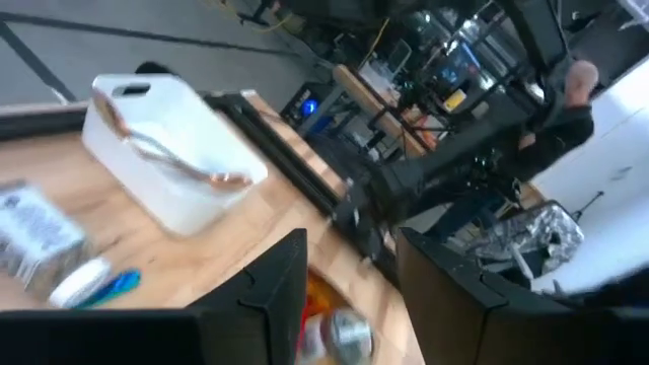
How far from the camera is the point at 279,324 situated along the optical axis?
0.213 ft

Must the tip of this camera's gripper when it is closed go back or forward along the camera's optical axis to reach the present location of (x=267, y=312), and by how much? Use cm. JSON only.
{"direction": "back", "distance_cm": 5.3}

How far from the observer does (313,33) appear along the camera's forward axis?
481.4 centimetres

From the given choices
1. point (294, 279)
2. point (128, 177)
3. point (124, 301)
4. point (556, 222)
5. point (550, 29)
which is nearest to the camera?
point (294, 279)

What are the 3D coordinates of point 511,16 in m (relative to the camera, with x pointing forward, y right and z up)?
(0.401, 0.228, 0.209)

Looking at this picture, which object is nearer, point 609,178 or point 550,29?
point 550,29

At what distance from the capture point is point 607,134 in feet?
12.28

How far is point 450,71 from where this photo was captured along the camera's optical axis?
303.9 cm

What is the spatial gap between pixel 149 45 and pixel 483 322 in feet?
9.30

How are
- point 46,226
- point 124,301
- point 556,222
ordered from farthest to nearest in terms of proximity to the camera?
point 556,222
point 124,301
point 46,226

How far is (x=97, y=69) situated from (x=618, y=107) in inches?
195.19

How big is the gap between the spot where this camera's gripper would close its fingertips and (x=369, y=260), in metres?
0.54

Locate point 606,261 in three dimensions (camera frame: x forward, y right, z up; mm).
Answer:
(3571, 3086, -831)

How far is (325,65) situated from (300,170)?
15.719 feet

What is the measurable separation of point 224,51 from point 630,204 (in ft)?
15.45

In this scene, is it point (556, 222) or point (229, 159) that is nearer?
point (229, 159)

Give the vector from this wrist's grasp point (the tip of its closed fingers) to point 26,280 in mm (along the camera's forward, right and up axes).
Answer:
(142, -243, -54)

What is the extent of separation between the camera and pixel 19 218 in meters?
0.25

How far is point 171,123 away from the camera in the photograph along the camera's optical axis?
48.5 centimetres

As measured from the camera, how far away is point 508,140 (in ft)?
1.82

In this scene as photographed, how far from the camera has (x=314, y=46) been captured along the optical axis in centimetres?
488.3

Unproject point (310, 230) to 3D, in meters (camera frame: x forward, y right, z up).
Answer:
(0.585, -0.028, -0.080)

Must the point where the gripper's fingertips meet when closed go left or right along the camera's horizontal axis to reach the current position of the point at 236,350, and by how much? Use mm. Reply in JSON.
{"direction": "left", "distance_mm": 22}

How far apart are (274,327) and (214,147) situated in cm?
44.9

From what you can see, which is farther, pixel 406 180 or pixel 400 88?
pixel 400 88

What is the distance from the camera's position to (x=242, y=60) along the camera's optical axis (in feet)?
10.94

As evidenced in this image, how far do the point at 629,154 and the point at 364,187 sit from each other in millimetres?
4528
